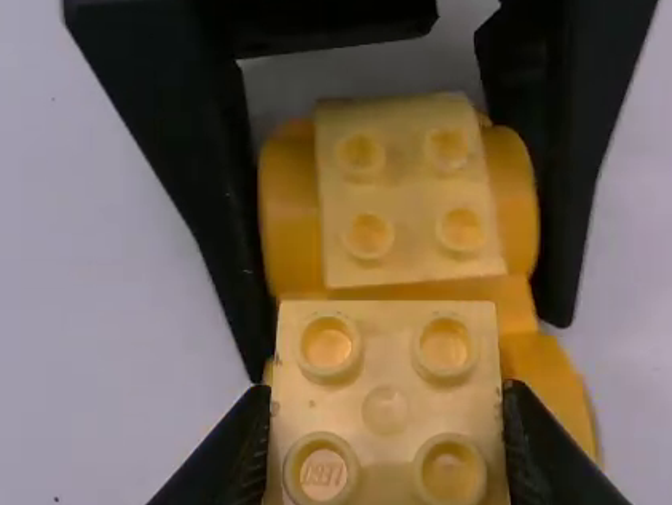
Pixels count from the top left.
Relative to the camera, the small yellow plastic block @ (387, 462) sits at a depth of 8 cm.
